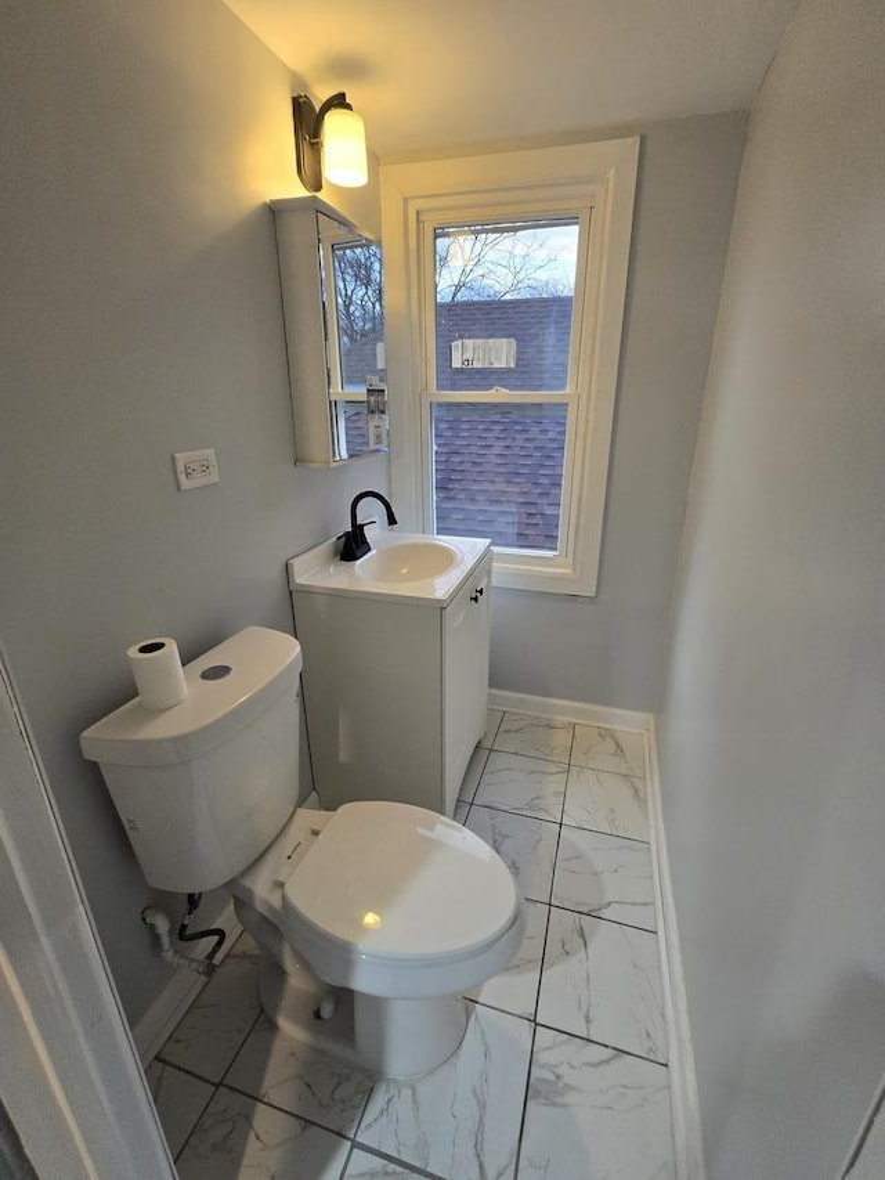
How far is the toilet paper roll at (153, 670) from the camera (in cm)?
90.4
